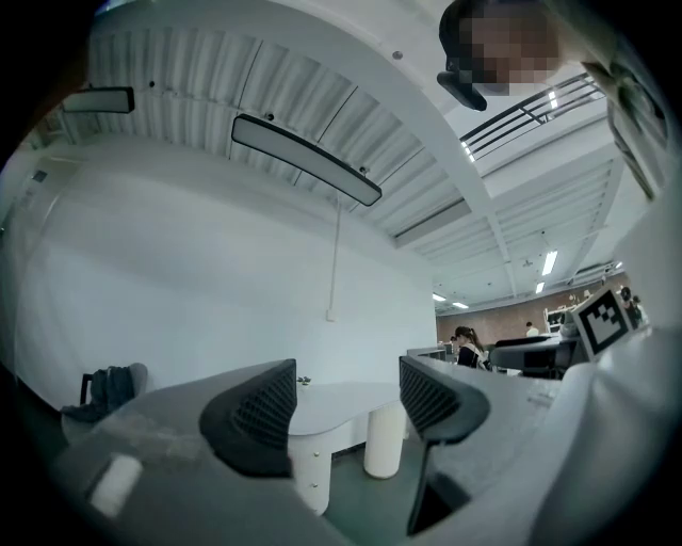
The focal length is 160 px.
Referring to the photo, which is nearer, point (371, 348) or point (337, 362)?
point (337, 362)

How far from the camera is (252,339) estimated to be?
939 mm

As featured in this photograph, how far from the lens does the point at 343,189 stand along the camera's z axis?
112.7 centimetres

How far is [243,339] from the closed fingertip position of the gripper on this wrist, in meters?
1.098

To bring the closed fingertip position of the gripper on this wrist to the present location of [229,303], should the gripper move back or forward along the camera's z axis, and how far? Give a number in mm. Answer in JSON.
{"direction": "forward", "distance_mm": 807}

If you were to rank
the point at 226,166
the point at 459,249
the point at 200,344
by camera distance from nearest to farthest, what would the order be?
the point at 200,344 < the point at 226,166 < the point at 459,249

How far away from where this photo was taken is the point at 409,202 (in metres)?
1.607

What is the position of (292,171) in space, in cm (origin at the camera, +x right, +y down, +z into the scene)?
(-49.5, -100.6, 133.8)

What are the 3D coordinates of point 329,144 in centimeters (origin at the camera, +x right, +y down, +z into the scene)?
(-11.9, -107.5, 109.2)

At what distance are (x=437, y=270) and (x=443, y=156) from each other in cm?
272.6

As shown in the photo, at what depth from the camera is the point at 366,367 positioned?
138.9 centimetres

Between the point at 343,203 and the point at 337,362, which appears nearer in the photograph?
the point at 337,362

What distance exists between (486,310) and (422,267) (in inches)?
181.97

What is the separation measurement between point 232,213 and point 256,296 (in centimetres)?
68.0

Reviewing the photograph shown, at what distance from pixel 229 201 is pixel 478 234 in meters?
2.997

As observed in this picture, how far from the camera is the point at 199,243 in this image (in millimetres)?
876

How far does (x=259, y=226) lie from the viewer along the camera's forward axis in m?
1.167

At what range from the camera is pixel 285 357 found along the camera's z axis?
3.367ft

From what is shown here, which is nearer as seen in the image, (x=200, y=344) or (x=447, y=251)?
(x=200, y=344)

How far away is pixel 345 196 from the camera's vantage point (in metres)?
1.618

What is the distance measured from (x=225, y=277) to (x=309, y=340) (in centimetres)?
75.4

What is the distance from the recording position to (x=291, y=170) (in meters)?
1.324

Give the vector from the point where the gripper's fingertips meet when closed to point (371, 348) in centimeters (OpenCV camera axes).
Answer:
(25.5, 64.9, 137.5)

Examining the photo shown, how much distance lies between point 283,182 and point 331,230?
688 millimetres

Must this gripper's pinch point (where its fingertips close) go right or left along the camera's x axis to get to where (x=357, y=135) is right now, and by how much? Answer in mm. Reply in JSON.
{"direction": "right", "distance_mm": 94}

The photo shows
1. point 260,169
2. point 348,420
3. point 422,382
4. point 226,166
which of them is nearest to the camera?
point 422,382

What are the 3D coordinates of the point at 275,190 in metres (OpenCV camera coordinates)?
(-0.645, -0.806, 1.334)
